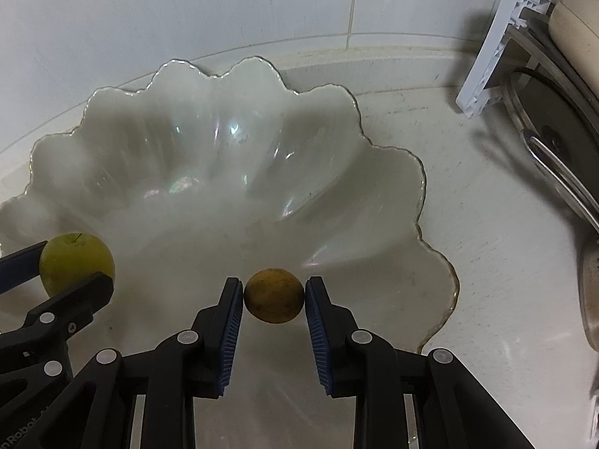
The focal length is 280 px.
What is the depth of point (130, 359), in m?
0.069
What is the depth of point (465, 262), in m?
0.172
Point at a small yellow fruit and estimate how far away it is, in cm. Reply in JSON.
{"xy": [273, 291], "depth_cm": 11.5}
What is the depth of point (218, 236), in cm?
18.4
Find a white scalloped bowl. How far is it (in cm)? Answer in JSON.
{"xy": [203, 180], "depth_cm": 20.0}
